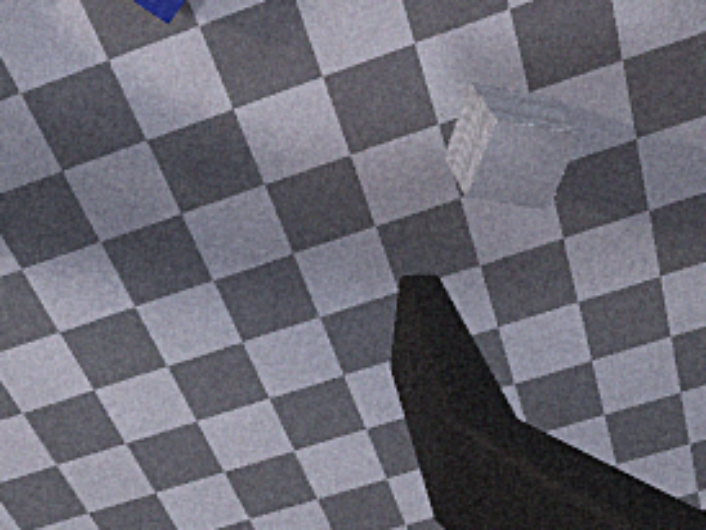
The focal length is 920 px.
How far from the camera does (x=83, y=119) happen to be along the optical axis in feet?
1.516

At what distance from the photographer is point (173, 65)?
45.4 cm

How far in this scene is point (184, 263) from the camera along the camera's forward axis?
523mm

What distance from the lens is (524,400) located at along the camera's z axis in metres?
0.624

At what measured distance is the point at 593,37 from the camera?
485 millimetres

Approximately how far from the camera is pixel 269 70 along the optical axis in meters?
0.465

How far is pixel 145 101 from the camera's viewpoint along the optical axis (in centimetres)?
46.2
